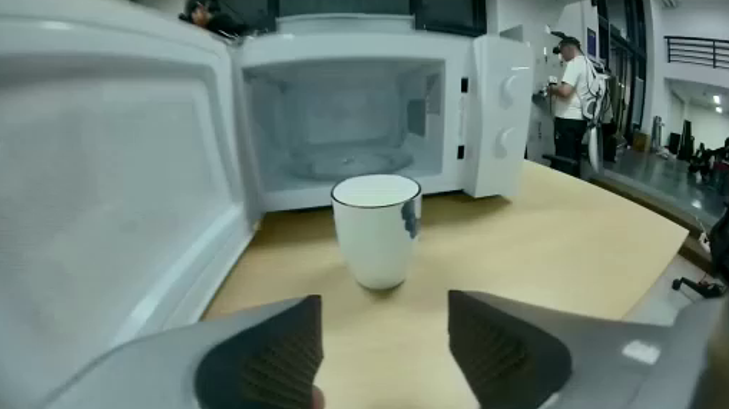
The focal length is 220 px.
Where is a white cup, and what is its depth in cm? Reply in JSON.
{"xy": [375, 229], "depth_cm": 18.4}
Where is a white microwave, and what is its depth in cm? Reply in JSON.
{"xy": [361, 123], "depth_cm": 55.6}
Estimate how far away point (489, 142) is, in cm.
32.0
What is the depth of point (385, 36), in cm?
26.3
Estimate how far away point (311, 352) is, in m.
0.075
